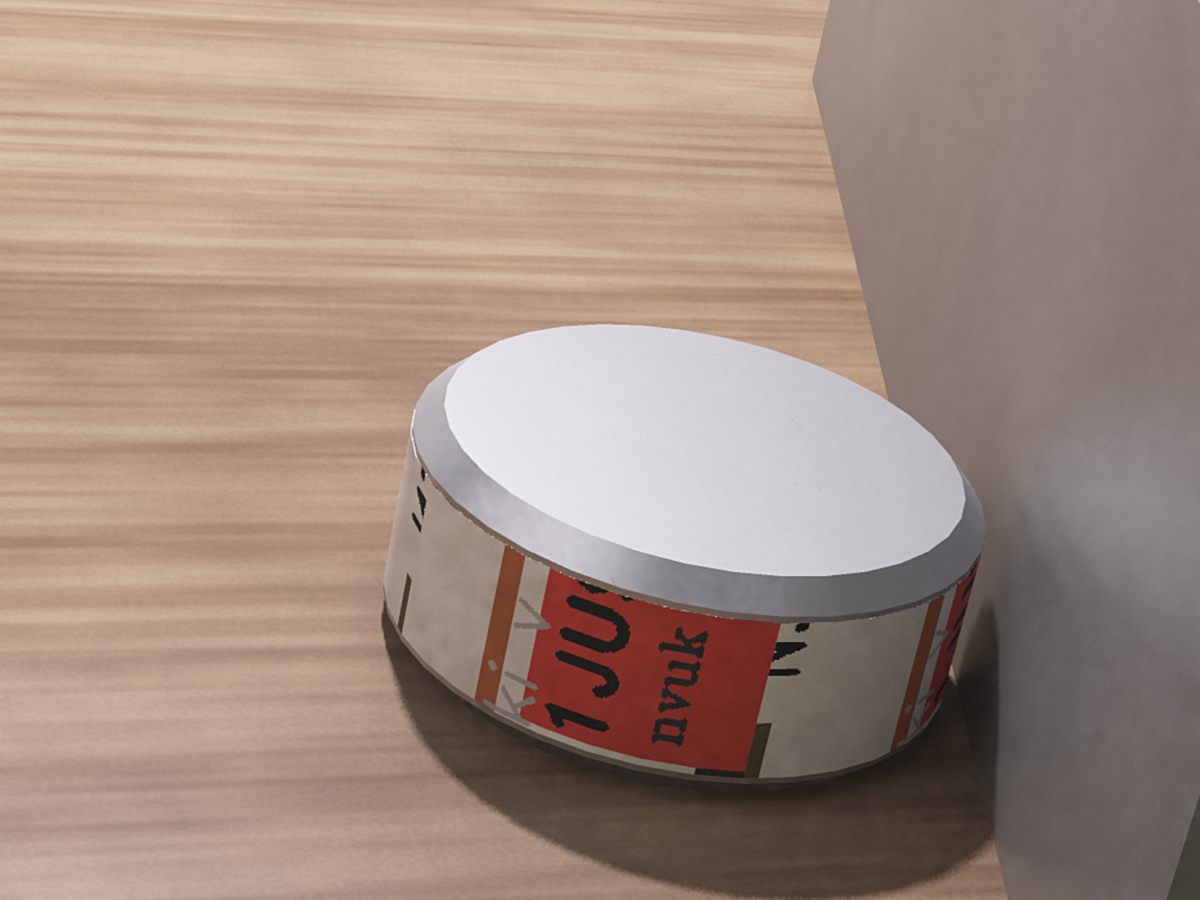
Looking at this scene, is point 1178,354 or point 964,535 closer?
point 1178,354

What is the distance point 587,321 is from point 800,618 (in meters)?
0.160

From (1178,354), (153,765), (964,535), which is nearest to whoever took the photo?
(1178,354)

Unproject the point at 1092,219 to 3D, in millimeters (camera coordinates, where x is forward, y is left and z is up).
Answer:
(466, -69, 32)

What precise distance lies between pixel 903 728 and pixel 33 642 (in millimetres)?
124

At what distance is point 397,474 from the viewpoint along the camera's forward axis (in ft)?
1.745

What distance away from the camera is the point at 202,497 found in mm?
513

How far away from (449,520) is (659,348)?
0.201 feet

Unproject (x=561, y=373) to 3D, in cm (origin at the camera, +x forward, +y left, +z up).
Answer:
(49.4, 0.6, 1.1)

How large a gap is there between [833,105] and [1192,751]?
342 mm

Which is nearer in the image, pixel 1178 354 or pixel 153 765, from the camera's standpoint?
pixel 1178 354

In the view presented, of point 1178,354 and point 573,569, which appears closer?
point 1178,354

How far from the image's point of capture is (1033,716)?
455mm

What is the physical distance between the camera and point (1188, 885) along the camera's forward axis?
1.249 feet

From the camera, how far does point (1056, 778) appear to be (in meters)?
0.438

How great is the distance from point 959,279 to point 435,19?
0.214m

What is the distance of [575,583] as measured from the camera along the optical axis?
1.472 ft

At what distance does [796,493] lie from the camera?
0.473 meters

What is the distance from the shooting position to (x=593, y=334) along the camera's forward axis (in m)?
0.508

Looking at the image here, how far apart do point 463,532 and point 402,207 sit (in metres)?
0.181

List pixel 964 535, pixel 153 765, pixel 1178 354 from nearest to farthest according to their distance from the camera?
1. pixel 1178 354
2. pixel 153 765
3. pixel 964 535

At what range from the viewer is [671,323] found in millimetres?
605

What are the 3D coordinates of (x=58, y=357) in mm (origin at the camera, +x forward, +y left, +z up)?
(546, 89, 15)
